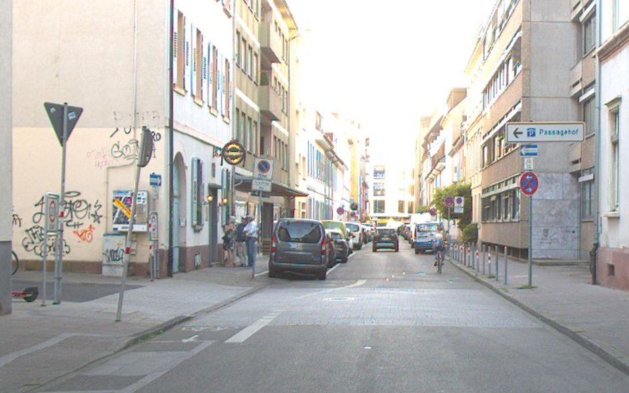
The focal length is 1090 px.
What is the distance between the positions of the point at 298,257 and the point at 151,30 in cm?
793

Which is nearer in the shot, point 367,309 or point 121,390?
point 121,390

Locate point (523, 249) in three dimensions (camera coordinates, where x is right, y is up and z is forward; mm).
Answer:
(9328, -2251, 48149)

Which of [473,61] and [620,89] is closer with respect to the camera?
[620,89]

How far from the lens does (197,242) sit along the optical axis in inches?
1355

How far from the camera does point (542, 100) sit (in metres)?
45.6

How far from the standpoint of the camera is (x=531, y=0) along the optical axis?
45779 mm

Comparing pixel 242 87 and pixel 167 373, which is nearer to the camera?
pixel 167 373

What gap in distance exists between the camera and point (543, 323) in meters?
17.9

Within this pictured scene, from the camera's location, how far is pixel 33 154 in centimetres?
3022

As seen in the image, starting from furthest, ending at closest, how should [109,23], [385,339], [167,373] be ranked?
[109,23] > [385,339] > [167,373]

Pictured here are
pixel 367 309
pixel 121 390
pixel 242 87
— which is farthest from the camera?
pixel 242 87

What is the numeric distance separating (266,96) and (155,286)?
24.4 m

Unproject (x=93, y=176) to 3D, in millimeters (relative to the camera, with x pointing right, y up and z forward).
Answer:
(-5870, 493, 30151)

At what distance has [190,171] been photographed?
33.3 meters

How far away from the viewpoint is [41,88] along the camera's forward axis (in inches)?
1191

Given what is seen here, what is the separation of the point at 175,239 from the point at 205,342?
17547mm

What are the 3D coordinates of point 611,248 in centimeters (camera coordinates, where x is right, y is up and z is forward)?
(730, -123, 2627)

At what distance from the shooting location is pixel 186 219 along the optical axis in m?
33.0

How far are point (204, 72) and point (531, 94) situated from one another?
1623 centimetres

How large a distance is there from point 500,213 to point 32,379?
45654 mm

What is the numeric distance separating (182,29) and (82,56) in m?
3.41

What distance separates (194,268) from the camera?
3382 cm
